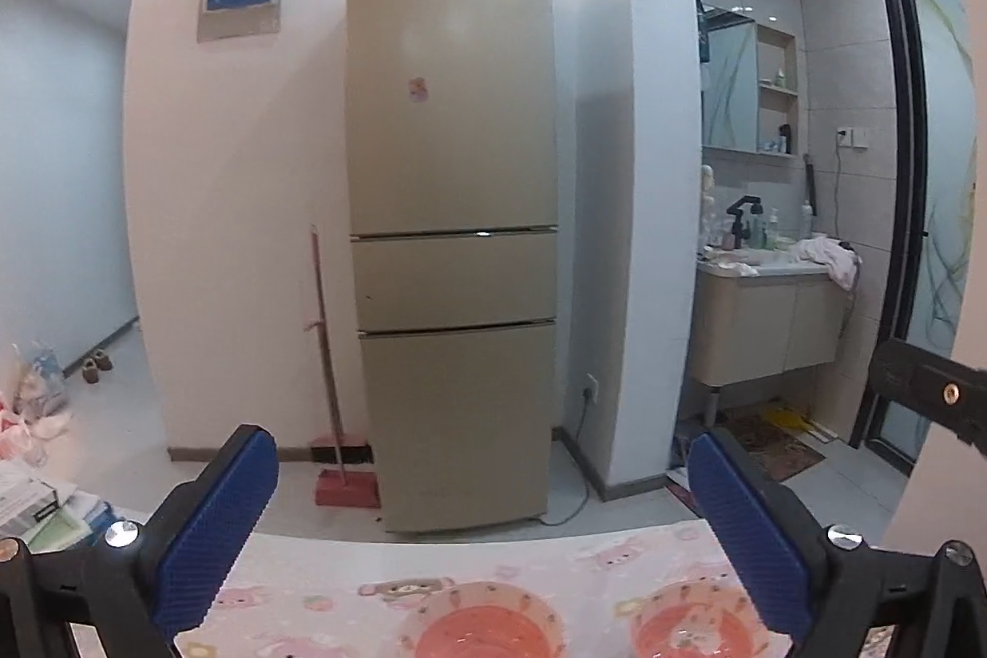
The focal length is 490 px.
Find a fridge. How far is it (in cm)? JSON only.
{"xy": [448, 76], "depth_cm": 109.6}
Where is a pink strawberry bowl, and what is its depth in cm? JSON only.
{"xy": [483, 649], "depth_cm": 30.8}
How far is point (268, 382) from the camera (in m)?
1.671
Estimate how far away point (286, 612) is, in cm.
36.4
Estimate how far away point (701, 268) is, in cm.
148.9
